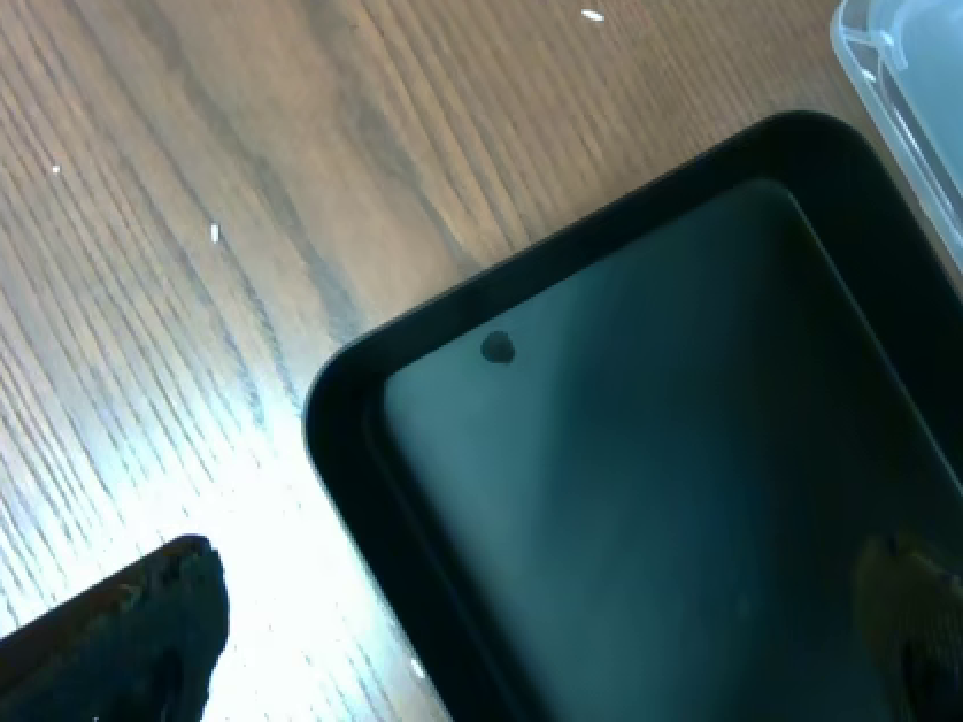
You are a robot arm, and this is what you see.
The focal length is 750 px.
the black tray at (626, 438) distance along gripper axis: 0.14 m
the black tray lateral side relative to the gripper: right
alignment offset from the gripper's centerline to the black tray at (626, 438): right 0.03 m and down 0.08 m
